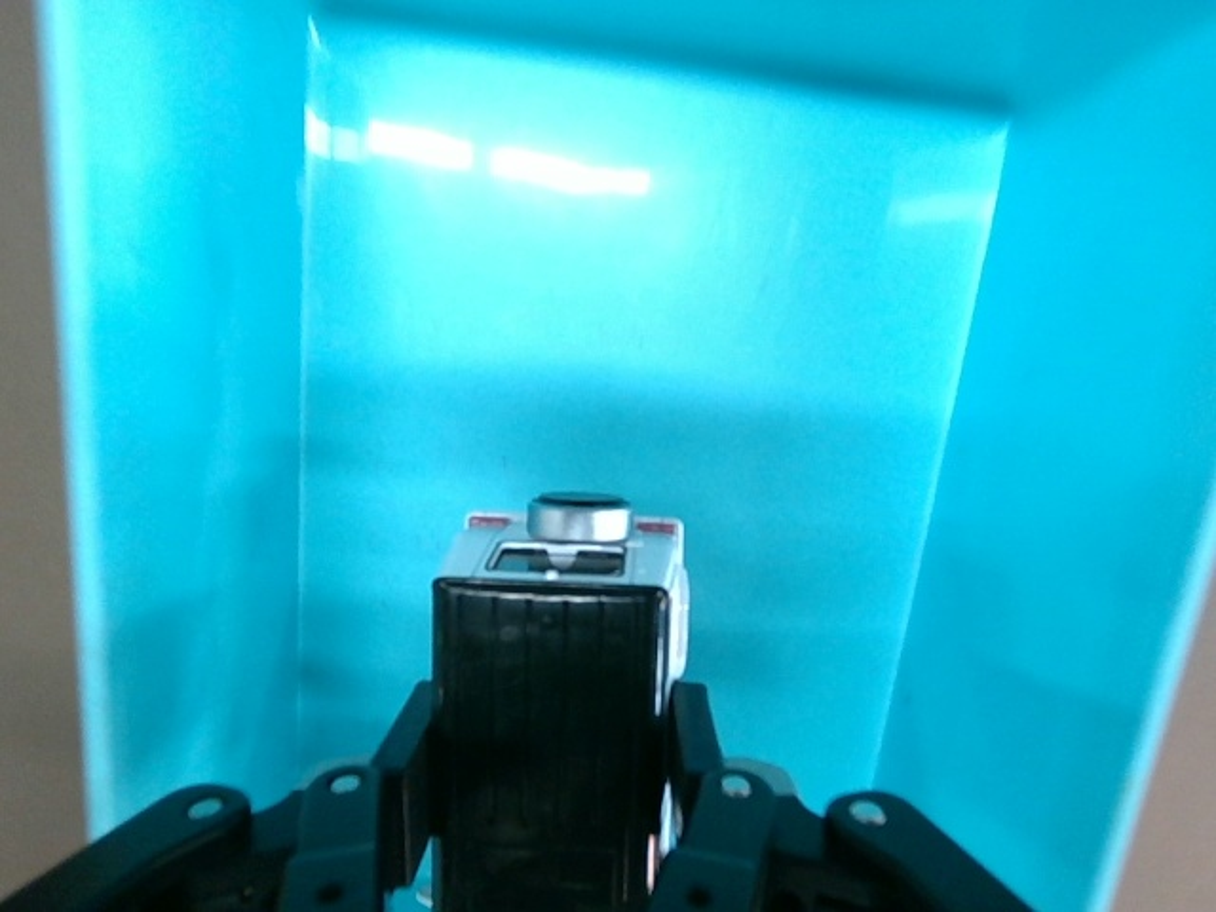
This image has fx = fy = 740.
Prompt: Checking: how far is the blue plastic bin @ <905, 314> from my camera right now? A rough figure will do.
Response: about 25 cm

